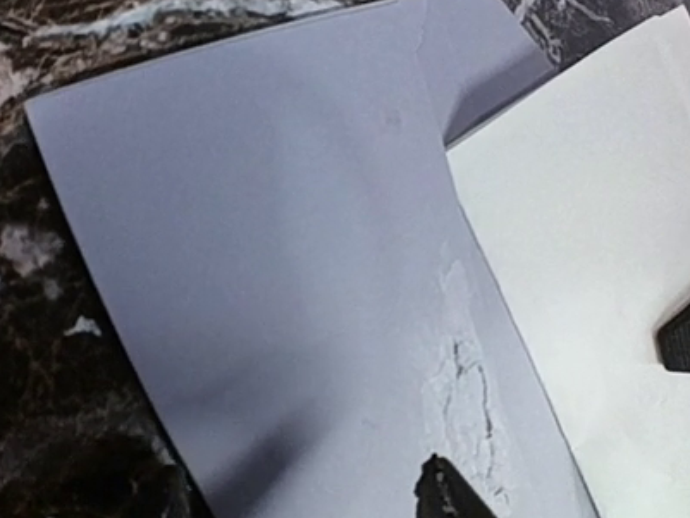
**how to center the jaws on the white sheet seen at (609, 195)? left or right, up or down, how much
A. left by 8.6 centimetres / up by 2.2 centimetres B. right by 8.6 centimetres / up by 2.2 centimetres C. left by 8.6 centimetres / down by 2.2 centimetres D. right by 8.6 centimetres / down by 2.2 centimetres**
B. right by 8.6 centimetres / up by 2.2 centimetres

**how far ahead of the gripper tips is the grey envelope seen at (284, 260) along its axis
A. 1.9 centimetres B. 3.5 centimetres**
B. 3.5 centimetres

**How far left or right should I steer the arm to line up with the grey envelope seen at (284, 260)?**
Left by 0.4 centimetres.

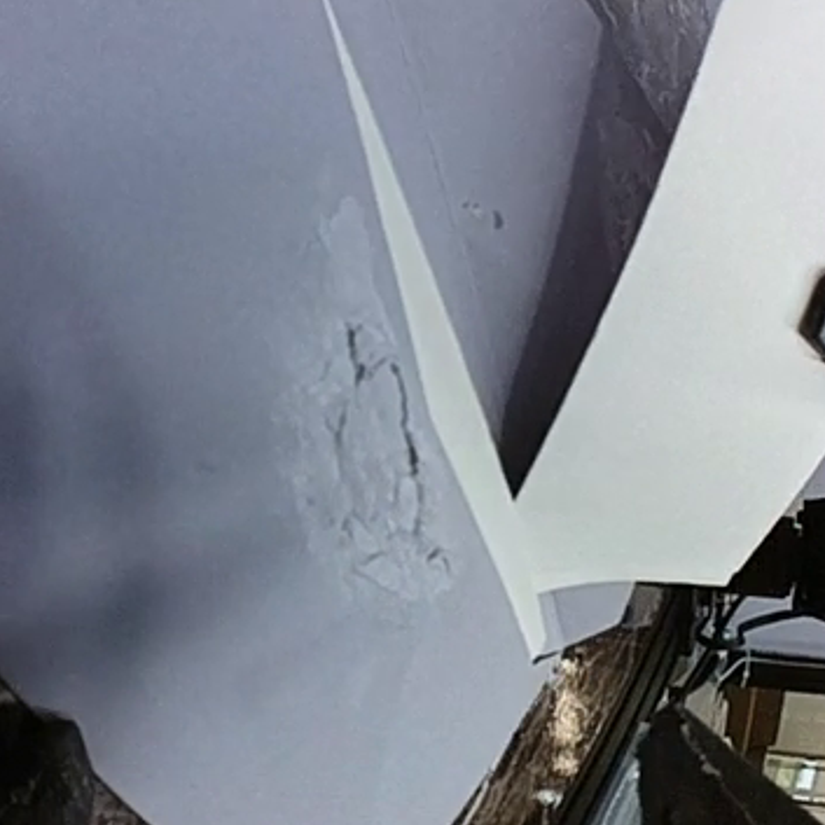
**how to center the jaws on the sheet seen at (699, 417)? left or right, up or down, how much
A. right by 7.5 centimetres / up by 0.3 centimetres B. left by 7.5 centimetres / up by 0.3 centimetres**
A. right by 7.5 centimetres / up by 0.3 centimetres

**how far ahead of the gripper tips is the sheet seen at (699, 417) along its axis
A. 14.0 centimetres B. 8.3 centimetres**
B. 8.3 centimetres

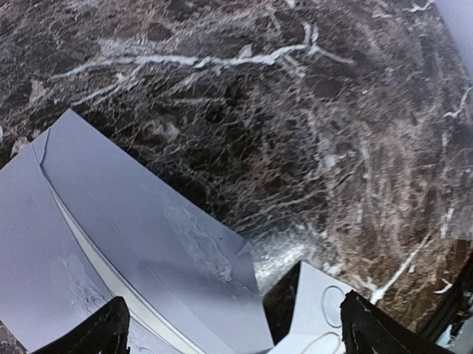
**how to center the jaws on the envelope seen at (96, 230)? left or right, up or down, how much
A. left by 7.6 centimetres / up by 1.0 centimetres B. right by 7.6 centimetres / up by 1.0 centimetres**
A. left by 7.6 centimetres / up by 1.0 centimetres

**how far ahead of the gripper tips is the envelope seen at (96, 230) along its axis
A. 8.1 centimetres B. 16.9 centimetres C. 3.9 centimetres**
C. 3.9 centimetres

